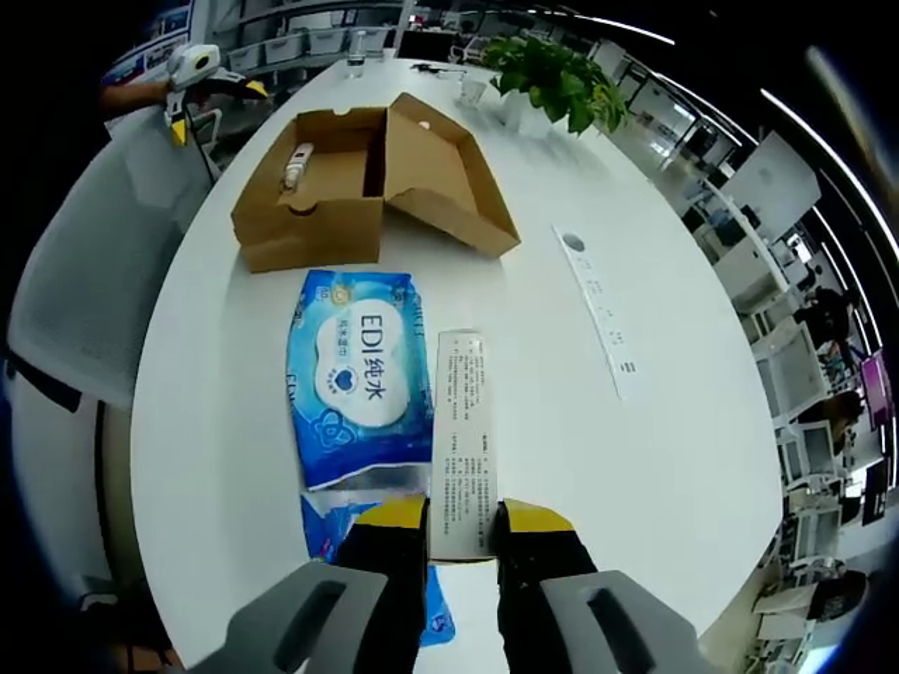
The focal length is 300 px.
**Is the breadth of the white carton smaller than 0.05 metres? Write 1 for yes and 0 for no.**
1

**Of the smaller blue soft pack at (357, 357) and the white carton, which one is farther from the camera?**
smaller blue soft pack

